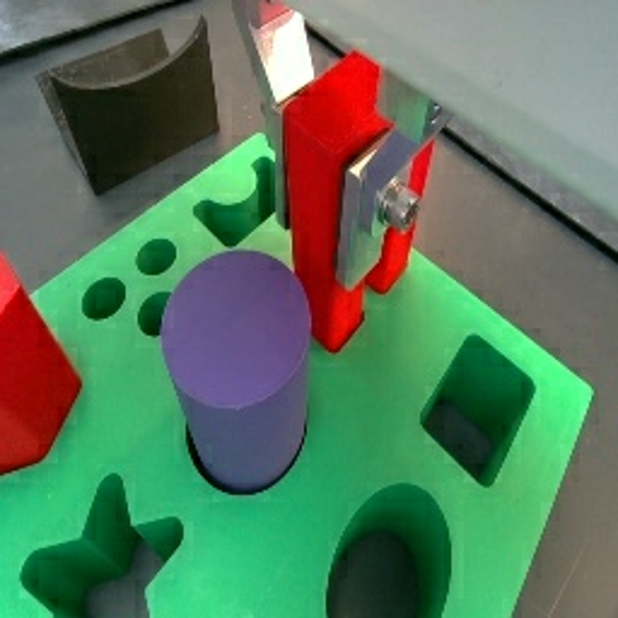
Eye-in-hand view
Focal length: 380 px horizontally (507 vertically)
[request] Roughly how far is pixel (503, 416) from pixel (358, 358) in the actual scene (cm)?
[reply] 8.8 cm.
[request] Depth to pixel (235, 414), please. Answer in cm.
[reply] 11.5 cm.
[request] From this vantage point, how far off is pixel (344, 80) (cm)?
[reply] 13.2 cm.
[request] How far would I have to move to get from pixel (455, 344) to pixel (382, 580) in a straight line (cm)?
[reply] 9.2 cm.
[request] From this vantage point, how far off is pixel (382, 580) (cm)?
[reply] 17.8 cm.
